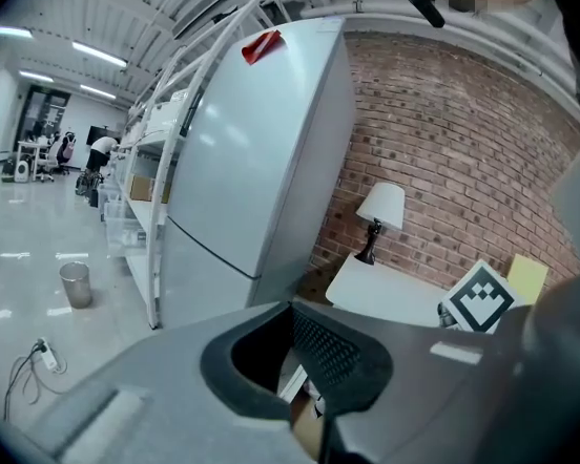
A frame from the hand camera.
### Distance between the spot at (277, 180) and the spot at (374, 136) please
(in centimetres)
79.4 cm.

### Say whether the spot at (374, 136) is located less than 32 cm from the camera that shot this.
No.

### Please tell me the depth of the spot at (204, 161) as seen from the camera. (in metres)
0.441 m.

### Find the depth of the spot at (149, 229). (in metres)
0.555 m.

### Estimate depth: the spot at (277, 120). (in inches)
13.1 in.

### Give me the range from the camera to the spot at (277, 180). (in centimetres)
33.4 cm.

